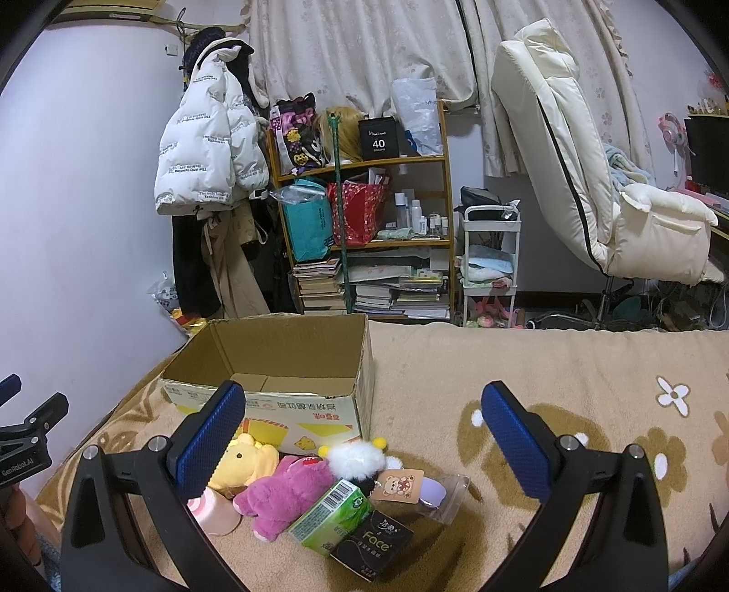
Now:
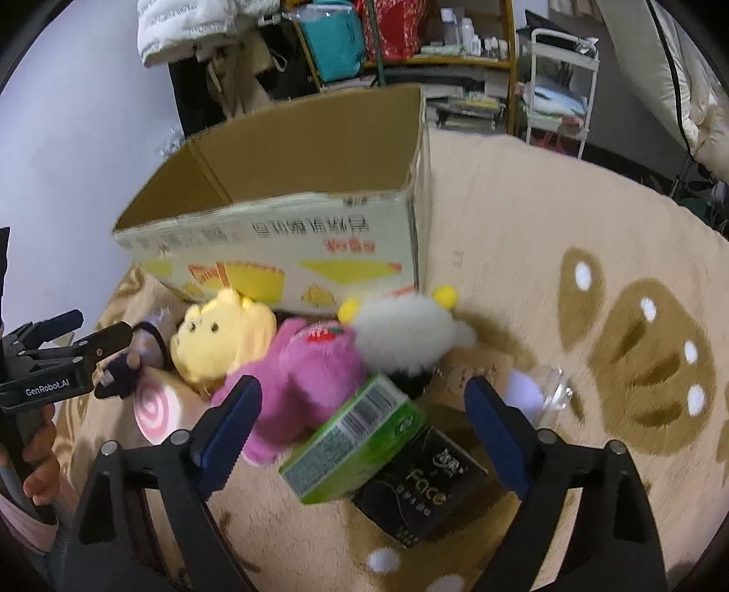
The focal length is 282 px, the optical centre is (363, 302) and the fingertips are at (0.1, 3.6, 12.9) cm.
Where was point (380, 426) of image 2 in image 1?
[344, 501]
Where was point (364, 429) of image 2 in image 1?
[336, 503]
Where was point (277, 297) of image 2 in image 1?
[280, 442]
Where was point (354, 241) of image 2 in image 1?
[328, 414]
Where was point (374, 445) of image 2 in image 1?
[342, 512]
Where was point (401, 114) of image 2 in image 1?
[351, 343]
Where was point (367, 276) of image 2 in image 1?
[334, 431]
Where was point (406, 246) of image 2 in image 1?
[354, 416]
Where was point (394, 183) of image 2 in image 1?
[345, 391]
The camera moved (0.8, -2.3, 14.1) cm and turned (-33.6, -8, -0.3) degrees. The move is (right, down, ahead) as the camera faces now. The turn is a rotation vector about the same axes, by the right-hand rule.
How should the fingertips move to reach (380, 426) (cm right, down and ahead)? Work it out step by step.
Same point in image 1: (344, 501)
Lens distortion: too large to triangulate
Depth: about 11.8 cm
Right of the camera: about 0.8 cm
Down from the camera: about 5.6 cm
Offset = (right, down, depth) - fingertips = (0.8, 5.6, 11.8) - (0.1, 3.6, 12.9) = (0.7, 2.0, -1.1) cm
Between the fingers? maybe
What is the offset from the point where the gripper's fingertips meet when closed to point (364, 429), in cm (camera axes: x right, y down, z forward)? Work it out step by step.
Same point in image 1: (336, 503)
Lens distortion: too large to triangulate
Depth: about 11.9 cm
Right of the camera: about 0.1 cm
Down from the camera: about 5.8 cm
Offset = (right, down, depth) - fingertips = (0.1, 5.8, 11.9) - (0.1, 3.6, 12.9) = (0.0, 2.2, -1.0) cm
Between the fingers? no
